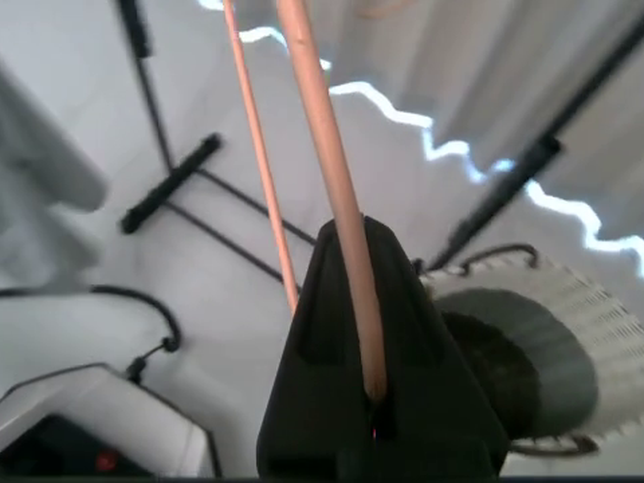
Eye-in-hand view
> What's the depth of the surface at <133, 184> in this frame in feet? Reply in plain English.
The distance between the camera and the surface at <133, 184> comes out to 4.2 ft.
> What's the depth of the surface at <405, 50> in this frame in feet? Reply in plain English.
The distance between the camera and the surface at <405, 50> comes out to 4.4 ft.
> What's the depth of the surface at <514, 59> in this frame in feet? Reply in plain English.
The distance between the camera and the surface at <514, 59> comes out to 3.8 ft.
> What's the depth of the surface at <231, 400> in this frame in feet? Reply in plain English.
The distance between the camera and the surface at <231, 400> comes out to 3.5 ft.
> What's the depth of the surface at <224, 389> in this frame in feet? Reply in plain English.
The distance between the camera and the surface at <224, 389> comes out to 3.5 ft.
